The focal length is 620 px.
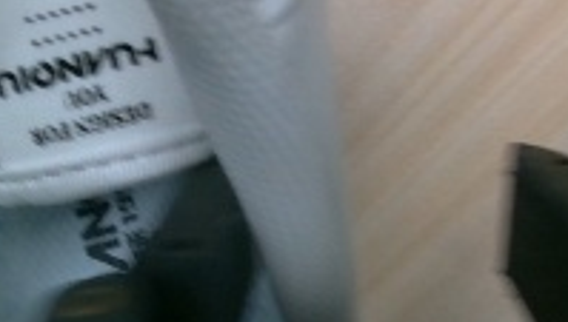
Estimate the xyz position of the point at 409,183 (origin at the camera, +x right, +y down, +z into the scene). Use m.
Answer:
(0.033, 0.006, 0.161)

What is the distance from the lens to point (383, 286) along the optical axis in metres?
0.161

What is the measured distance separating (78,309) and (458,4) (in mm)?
128

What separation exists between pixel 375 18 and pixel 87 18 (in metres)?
0.083

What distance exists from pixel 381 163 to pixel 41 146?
8.7cm

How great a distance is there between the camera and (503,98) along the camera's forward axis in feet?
0.524

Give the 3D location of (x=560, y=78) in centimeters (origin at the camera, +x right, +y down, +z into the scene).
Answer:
(7.3, -2.2, 15.9)

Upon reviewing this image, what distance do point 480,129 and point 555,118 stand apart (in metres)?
0.020

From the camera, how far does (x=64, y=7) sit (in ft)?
0.330

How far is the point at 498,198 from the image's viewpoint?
16.0 cm

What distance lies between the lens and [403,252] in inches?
6.33

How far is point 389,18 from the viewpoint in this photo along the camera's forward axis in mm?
161

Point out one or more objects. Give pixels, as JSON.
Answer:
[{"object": "tongue label", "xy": [24, 27]}]

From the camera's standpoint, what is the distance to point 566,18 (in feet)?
0.522

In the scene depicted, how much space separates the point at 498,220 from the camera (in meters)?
0.160
